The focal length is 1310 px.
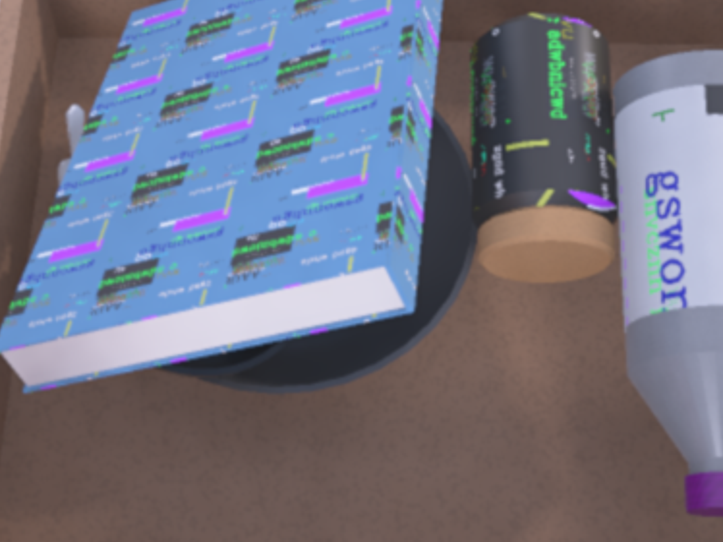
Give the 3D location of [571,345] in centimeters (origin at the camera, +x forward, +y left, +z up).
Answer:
(59.7, -9.5, -3.3)

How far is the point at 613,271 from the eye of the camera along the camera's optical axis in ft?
2.014

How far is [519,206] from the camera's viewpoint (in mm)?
534

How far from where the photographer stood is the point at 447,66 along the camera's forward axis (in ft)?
2.173

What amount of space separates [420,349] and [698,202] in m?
0.148

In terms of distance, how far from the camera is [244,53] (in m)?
0.542

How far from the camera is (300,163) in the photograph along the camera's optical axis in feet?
1.534

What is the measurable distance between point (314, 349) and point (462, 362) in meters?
0.067

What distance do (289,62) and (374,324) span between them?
12.9 centimetres

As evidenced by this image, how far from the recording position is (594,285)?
0.610 m

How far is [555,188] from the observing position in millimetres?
528

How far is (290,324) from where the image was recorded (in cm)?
43.5

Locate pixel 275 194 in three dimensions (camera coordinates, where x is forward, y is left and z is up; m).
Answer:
(0.460, 0.030, 0.027)
